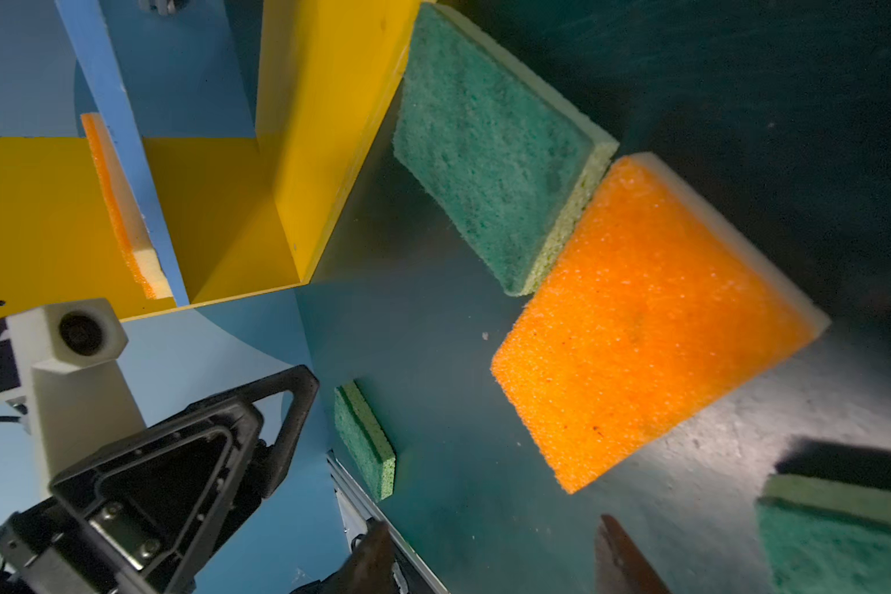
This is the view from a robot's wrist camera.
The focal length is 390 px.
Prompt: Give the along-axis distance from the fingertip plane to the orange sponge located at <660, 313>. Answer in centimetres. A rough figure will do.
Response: 4 centimetres forward.

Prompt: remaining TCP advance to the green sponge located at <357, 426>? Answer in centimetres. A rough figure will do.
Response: I'd say 27 centimetres.

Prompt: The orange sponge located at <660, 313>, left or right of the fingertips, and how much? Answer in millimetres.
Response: Just about 55 millimetres right.

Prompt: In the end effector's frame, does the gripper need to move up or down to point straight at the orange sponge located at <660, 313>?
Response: Go up.

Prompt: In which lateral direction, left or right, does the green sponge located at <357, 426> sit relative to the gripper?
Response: The green sponge located at <357, 426>? left.

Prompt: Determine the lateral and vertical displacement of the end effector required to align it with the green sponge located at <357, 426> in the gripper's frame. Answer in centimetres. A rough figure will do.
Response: It's 14 centimetres left and 20 centimetres down.

